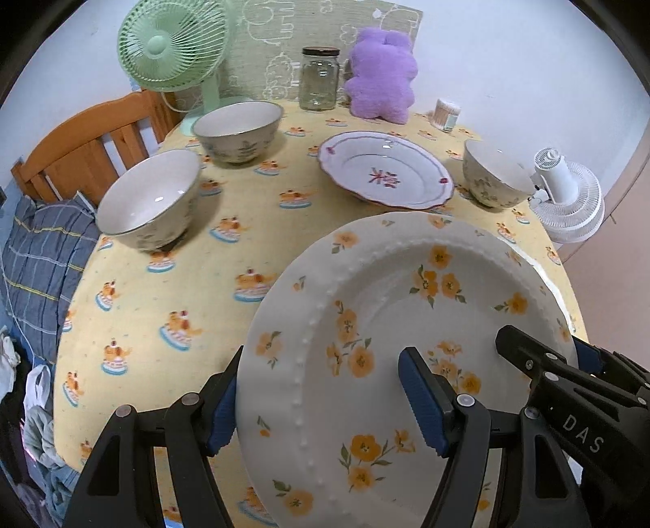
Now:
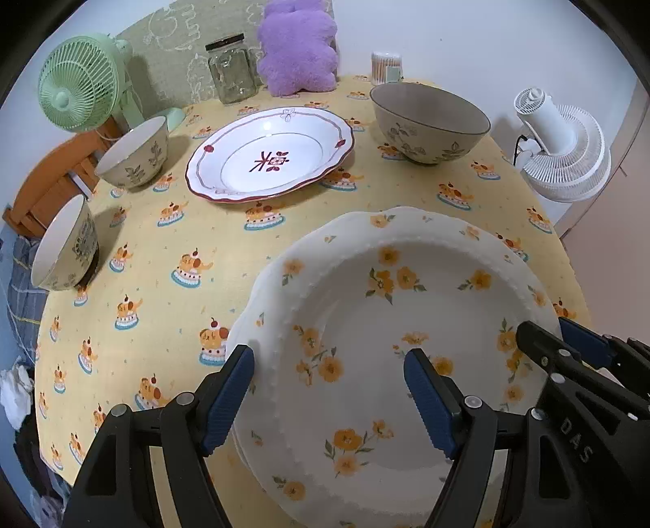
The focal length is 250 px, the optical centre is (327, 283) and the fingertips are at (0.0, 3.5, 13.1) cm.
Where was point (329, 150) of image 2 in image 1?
[434, 183]
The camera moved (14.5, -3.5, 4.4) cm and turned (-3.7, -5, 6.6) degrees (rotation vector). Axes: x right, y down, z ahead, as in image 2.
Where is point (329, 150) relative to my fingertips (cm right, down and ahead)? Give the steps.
Same point in image 1: (434, 183)
Lens distortion: too large to triangulate
Depth ≈ 22.3 cm
Right of the camera ≈ 0.1 cm
Down from the camera ≈ -13.1 cm
From the fingertips = (right, down, depth) − fingertips = (0.1, -13.1, 22.3) − (0.0, 3.5, 13.1) = (0.1, -16.6, 9.2) cm
Would closing now pinch that exact spot? no
